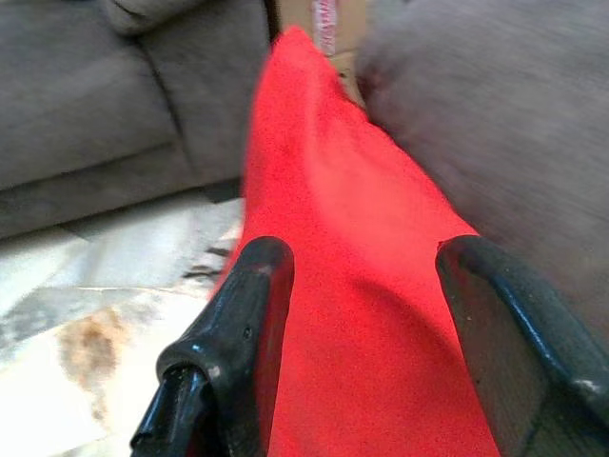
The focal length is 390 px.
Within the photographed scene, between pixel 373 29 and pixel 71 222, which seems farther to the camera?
pixel 71 222

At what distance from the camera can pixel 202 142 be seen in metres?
0.818

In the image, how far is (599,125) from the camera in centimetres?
16.6

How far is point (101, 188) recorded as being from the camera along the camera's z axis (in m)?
0.825

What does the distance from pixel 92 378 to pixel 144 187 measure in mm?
396

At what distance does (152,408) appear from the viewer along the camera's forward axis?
0.178ft

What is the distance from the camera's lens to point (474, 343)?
8.4 cm

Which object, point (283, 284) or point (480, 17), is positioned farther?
point (480, 17)

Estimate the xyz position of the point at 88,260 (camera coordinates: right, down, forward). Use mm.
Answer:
(-491, 81, 875)

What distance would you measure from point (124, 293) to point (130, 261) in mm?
86

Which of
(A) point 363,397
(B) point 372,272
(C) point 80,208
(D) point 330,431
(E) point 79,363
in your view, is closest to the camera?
(B) point 372,272

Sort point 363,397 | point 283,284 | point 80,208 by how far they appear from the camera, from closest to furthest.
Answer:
point 283,284, point 363,397, point 80,208

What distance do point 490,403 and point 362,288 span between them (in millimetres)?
93

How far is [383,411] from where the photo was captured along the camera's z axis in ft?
0.635

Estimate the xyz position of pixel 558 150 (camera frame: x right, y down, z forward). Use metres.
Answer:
(0.112, -0.033, 0.167)

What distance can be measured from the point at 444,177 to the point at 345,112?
0.083 m

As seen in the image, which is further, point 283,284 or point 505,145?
point 505,145

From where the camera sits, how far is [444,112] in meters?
0.203

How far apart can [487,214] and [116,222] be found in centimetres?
94.3

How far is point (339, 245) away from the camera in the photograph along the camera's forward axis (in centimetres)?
17.6

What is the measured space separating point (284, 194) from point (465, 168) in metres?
0.101

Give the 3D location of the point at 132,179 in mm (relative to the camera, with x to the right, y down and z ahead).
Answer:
(-370, -99, 833)

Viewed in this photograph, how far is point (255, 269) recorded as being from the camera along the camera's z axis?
0.253ft
